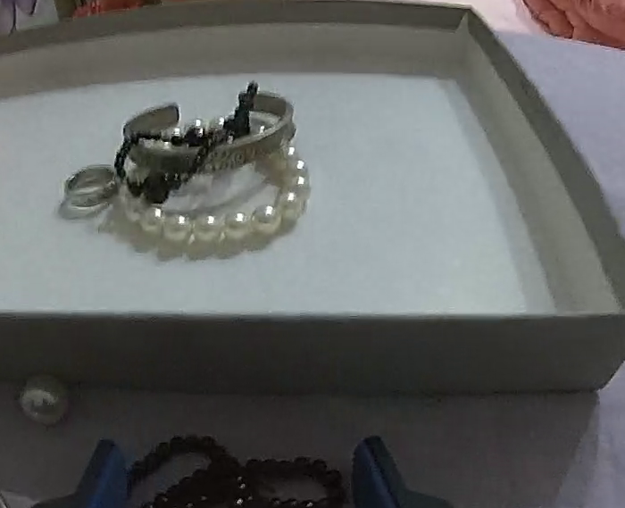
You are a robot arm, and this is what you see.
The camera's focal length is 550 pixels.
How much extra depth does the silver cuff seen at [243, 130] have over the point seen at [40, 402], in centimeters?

6.7 cm.

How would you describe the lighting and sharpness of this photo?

Dim and slightly blurry

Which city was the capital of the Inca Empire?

Cusco, in present-day Peru, was the capital of the Inca Empire.

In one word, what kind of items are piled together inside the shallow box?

Jewelry

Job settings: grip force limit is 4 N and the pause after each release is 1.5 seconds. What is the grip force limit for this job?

4 N

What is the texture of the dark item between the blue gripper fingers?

It has a bumpy texture made up of many small, shiny beads.

